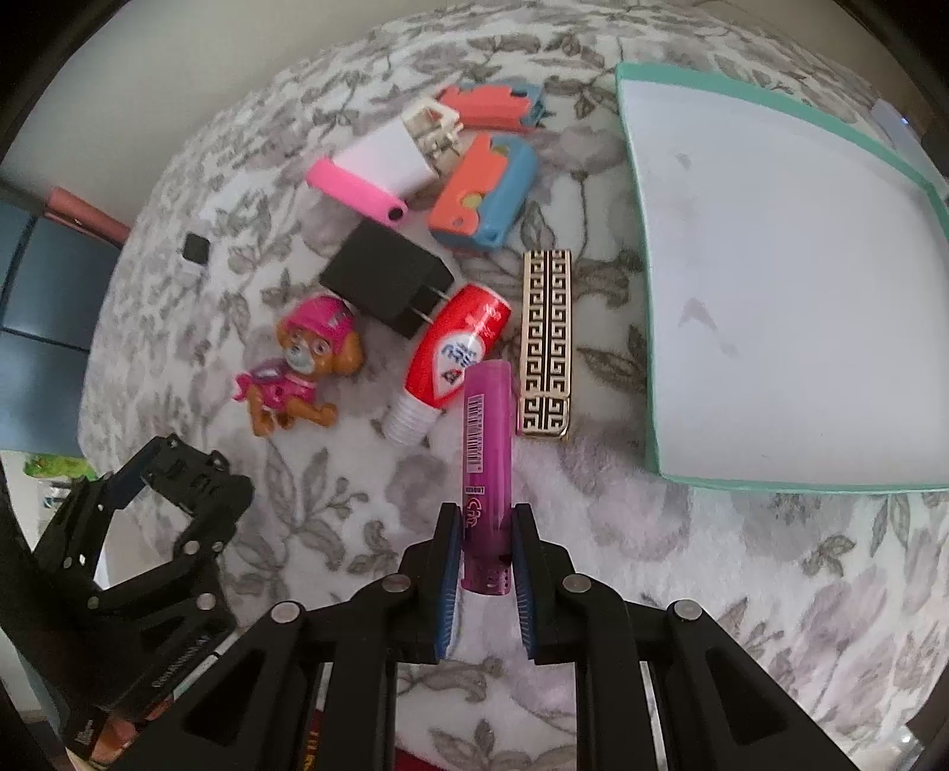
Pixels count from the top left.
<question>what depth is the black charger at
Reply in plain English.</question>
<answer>The camera is 15 cm from the black charger.</answer>
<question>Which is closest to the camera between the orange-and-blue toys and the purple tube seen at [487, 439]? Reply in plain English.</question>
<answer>That's the purple tube.</answer>
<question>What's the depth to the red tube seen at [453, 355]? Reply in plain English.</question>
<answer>About 14 cm from the camera.</answer>
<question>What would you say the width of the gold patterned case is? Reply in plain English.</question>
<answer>It measures about 2 cm.</answer>
